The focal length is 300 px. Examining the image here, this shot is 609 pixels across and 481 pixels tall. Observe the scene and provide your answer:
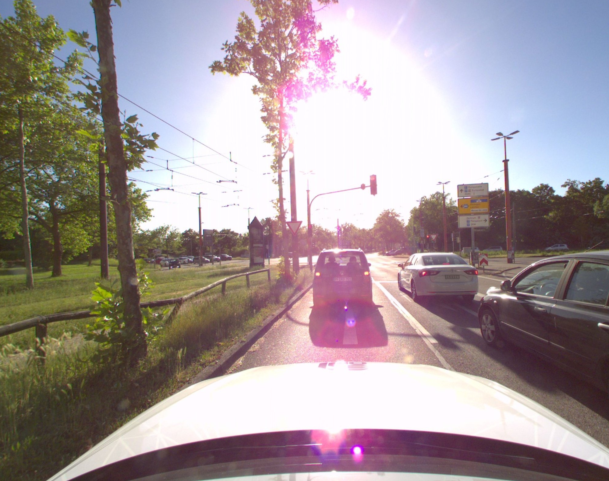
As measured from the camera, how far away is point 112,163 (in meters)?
3.98

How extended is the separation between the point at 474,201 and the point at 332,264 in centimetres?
1653

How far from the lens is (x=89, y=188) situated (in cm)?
2792

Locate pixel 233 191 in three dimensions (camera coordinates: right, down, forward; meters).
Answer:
(-5.17, -3.60, 23.15)

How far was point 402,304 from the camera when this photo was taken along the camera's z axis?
806 cm

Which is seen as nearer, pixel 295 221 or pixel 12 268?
pixel 295 221

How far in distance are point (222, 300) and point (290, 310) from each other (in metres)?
1.85

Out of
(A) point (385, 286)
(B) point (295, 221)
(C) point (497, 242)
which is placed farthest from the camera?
(C) point (497, 242)

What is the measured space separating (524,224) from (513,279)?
2667 inches

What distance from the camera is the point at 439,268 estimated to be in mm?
7761

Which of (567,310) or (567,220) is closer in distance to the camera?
(567,310)

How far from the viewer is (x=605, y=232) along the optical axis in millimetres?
51164

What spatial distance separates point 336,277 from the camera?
811 cm

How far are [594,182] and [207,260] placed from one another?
83.3 meters

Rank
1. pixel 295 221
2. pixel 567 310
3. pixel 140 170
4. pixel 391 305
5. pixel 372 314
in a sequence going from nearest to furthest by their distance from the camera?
pixel 567 310, pixel 140 170, pixel 372 314, pixel 391 305, pixel 295 221

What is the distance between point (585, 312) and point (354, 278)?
5.53 meters

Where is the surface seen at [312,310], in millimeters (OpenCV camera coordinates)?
(234, 1848, 7886)

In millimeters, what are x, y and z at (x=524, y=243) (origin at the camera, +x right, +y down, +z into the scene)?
(48564, 639, 60003)

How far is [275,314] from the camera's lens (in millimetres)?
6848

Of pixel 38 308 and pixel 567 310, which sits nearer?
pixel 567 310

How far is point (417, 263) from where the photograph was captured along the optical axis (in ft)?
28.7

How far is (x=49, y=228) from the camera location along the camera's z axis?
29.7 m

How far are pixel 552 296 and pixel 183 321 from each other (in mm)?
5424
